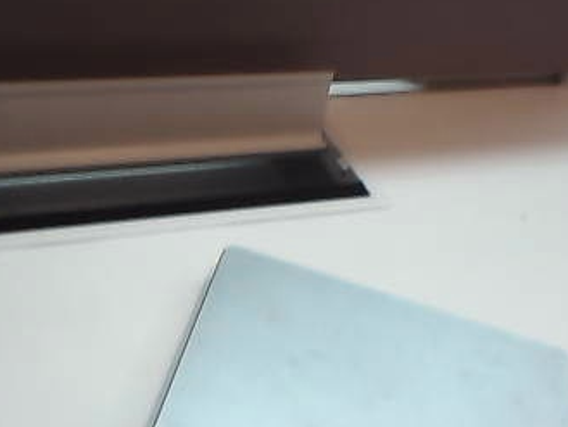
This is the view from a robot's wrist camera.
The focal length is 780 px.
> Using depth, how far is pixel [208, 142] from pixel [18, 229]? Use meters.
0.19
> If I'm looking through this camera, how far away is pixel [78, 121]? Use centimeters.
61
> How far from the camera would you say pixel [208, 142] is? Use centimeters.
67
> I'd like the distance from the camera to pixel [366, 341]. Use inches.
19
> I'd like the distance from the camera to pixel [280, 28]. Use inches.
26
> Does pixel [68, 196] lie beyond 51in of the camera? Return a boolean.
False
